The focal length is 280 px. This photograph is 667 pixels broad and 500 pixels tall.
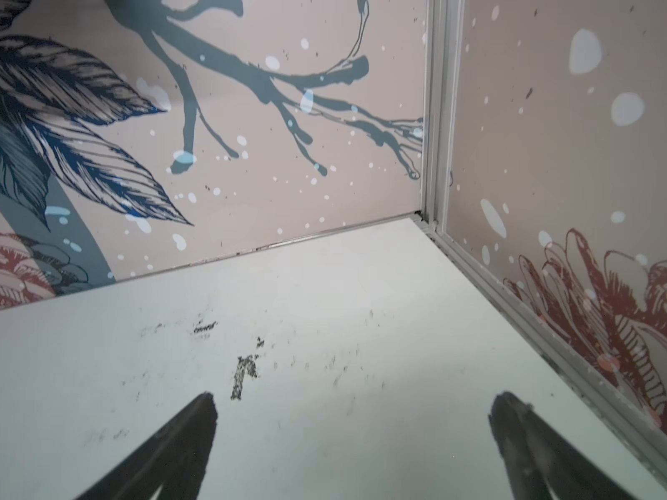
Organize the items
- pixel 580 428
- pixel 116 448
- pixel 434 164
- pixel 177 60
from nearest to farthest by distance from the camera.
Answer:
1. pixel 580 428
2. pixel 116 448
3. pixel 177 60
4. pixel 434 164

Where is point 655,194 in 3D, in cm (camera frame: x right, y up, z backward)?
(25.0, 4.0, -19.6)

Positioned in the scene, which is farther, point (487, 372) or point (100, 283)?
point (100, 283)

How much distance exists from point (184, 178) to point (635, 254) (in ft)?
1.82

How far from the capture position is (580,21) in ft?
0.72

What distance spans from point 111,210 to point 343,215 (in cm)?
36.6

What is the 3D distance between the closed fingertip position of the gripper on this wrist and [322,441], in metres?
0.17

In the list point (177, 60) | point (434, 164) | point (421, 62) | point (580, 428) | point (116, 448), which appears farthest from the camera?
point (434, 164)

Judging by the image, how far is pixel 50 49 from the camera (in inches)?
14.28

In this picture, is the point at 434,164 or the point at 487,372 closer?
the point at 487,372

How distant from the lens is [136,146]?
42.6 centimetres

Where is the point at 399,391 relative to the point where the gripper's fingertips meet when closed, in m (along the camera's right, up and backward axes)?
(0.054, -0.072, -0.158)

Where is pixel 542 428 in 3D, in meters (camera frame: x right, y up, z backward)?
(0.056, -0.044, -0.071)

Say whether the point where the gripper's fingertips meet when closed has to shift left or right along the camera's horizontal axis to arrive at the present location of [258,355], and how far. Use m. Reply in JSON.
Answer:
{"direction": "left", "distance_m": 0.085}

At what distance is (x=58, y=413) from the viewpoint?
29.2 centimetres

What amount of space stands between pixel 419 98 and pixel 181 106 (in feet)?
1.18

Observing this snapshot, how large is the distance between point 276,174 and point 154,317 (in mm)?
259

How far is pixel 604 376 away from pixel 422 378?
199mm

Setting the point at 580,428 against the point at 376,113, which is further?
the point at 376,113

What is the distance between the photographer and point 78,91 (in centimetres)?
38.6

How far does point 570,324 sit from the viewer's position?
299 mm

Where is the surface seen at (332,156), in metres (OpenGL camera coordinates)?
(0.000, 0.149, -0.476)

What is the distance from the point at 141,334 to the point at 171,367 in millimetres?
79

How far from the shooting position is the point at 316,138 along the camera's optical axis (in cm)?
45.9

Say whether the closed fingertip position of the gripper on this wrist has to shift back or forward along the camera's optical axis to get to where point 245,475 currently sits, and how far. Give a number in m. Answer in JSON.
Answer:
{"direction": "forward", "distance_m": 0.128}

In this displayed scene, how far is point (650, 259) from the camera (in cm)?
20.9

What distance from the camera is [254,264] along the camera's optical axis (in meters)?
0.45
